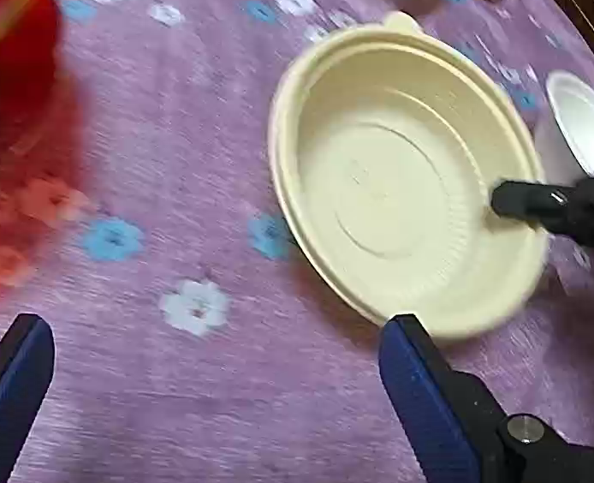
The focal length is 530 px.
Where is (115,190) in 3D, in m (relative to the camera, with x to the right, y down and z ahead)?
(-0.074, -0.020, 0.207)

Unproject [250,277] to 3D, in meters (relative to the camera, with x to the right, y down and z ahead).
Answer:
(-0.019, 0.015, 0.217)

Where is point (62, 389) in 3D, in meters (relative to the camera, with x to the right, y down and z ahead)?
(-0.075, 0.051, 0.156)

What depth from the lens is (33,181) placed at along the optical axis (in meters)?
0.190

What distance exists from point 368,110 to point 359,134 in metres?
0.014

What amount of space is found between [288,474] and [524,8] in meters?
0.602

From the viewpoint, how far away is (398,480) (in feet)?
0.656

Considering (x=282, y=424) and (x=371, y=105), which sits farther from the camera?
(x=371, y=105)

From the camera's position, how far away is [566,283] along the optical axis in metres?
0.322

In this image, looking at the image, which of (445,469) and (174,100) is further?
(174,100)

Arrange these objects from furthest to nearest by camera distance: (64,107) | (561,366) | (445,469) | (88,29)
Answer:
(561,366), (88,29), (64,107), (445,469)

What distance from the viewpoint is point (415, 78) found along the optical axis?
24.6 cm

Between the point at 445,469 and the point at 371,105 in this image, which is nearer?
the point at 445,469

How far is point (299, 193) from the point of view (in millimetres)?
186

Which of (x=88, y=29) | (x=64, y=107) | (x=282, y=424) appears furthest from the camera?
(x=88, y=29)

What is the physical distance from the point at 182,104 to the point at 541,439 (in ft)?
0.726

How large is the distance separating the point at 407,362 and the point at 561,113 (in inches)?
14.86

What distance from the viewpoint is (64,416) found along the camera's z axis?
15.2 centimetres

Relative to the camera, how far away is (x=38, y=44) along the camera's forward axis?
0.171m

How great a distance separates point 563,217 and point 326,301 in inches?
4.54

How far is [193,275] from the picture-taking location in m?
0.205

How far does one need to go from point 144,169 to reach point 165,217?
1.00 inches

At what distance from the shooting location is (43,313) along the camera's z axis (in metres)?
0.166
